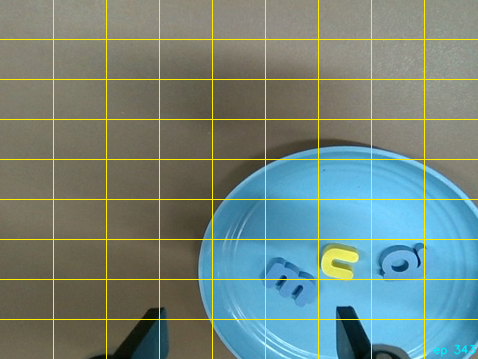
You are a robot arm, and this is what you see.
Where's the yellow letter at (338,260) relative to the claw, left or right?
right
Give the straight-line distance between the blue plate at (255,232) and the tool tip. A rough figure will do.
88 mm
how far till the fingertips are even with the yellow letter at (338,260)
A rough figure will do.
81 mm
